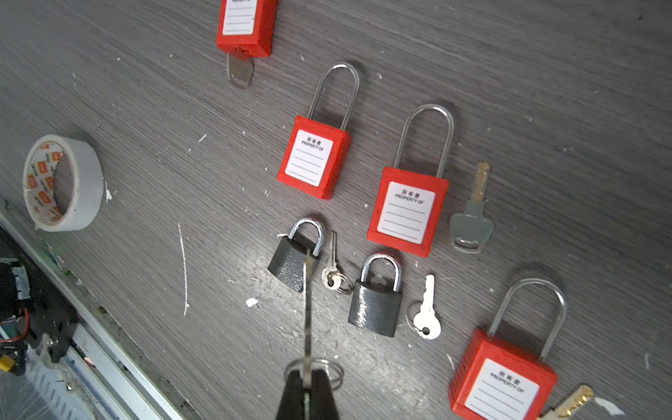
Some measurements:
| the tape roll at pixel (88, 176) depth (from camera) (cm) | 26.7 |
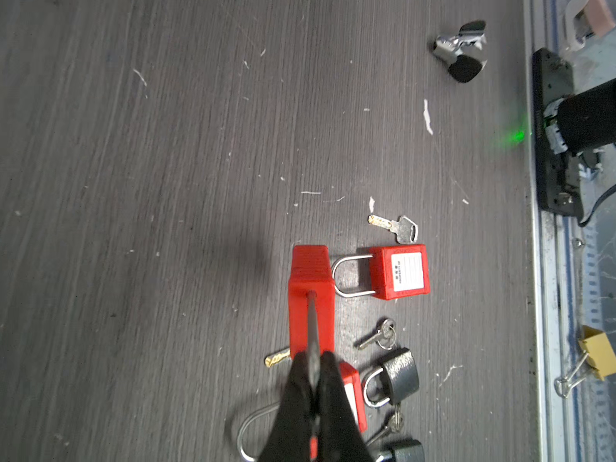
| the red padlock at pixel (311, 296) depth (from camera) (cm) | 10.7 |
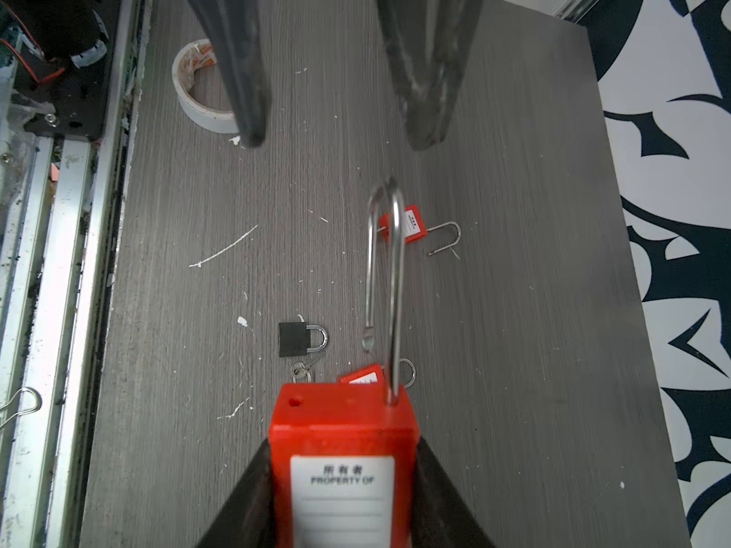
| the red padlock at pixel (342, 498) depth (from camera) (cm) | 7.9 |
